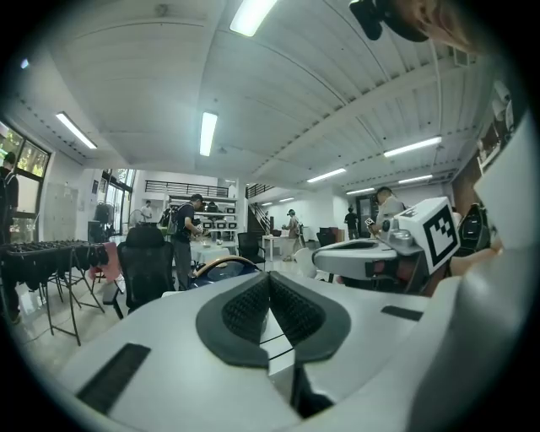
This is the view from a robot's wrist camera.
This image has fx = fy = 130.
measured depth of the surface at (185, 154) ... 265.1 cm
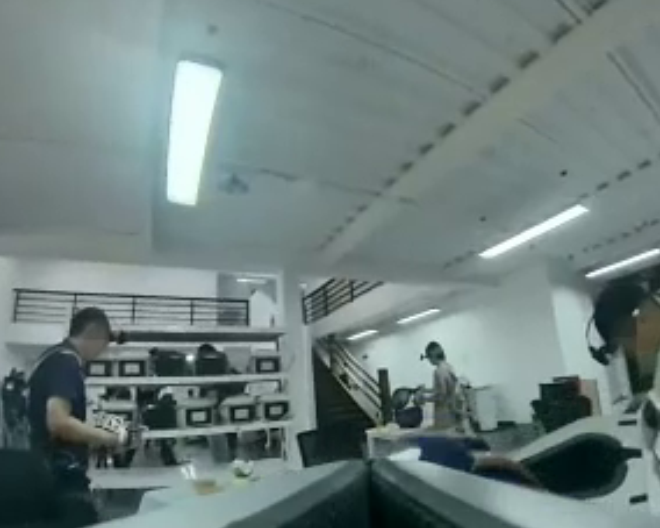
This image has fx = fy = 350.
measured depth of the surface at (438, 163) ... 246.2 cm
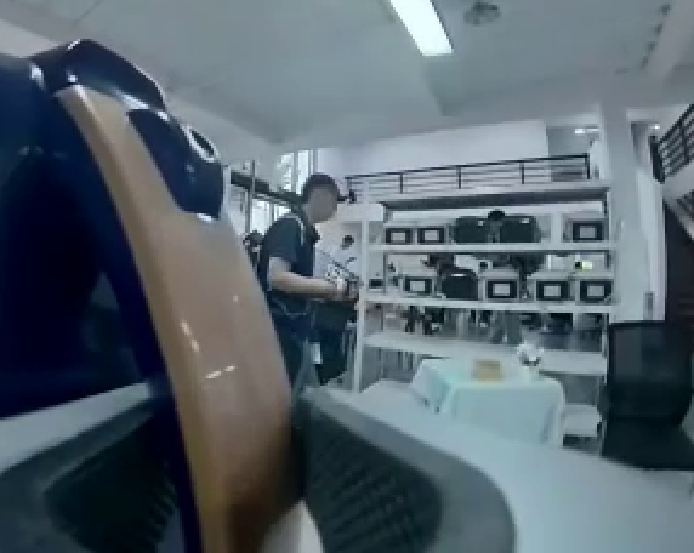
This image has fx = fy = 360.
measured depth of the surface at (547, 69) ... 264.4 cm
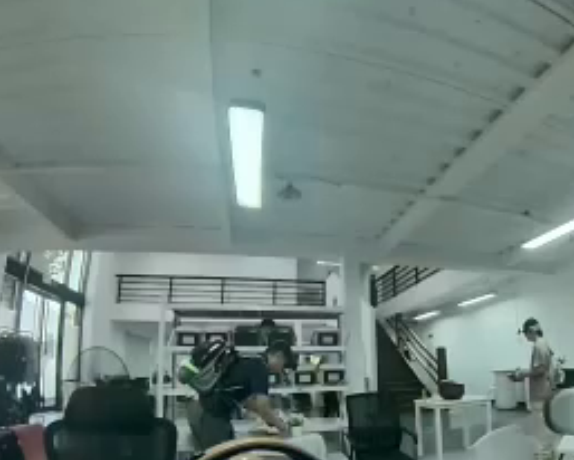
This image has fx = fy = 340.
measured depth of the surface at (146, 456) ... 116.0 cm
